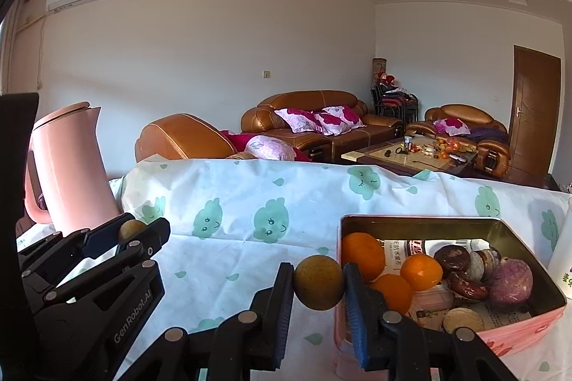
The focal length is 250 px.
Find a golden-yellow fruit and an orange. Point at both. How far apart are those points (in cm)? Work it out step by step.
Golden-yellow fruit: pixel (318, 280), depth ≈ 10.6 cm
Orange: pixel (361, 249), depth ≈ 20.8 cm
Gap across the image ≈ 3.8 cm
Depth gap = 20.8 - 10.6 = 10.2 cm
Straight-line distance = √(gap across the image² + depth gap²) = √(3.8² + 10.2²) = 10.9 cm
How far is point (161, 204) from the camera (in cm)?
31.5
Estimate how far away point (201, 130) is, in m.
1.149
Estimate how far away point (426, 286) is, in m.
0.195
